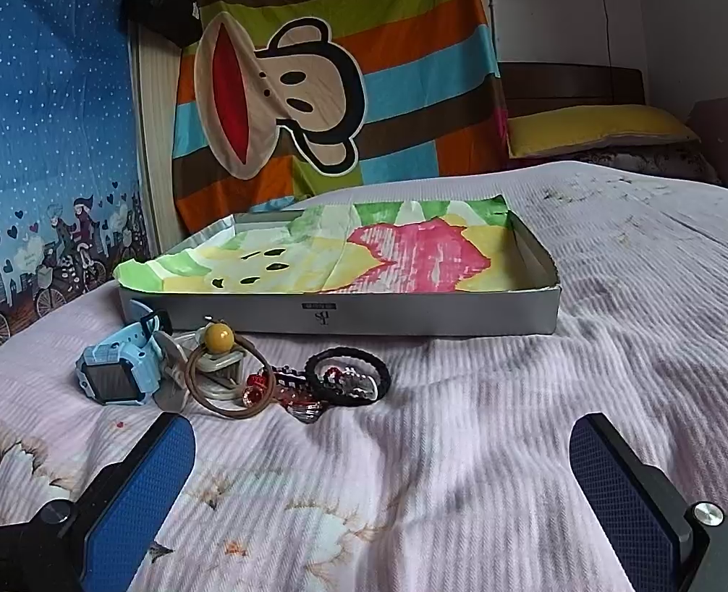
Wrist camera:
ok so point x=409, y=183 and point x=171, y=217, which one is further away from the camera in this shot
Reply in plain English. Of point x=409, y=183 and point x=171, y=217, the more remote from the camera is point x=171, y=217.
what is distance of point x=202, y=381 to the camera
Give it in m. No need to be exact. Reply in plain English. From the look of it, point x=202, y=381 is 0.26 m from the camera.
From this vantage point, how far off is point x=346, y=119 (m)? No need to be exact. Reply in plain English. Point x=346, y=119 lies at roughly 1.61 m from the camera.
please estimate depth for point x=357, y=391
Give it in m. No need to be exact. Reply in plain English. Point x=357, y=391 is at a depth of 0.25 m.
Which of point x=220, y=39 and point x=624, y=341 is the camera farther from? Reply in plain English. Of point x=220, y=39 and point x=624, y=341, the one sitting further away is point x=220, y=39.
Between point x=357, y=391 and point x=220, y=39, what's the distance (m)? No need to be exact. Reply in plain English. The distance from point x=357, y=391 to point x=220, y=39 is 1.70 m.
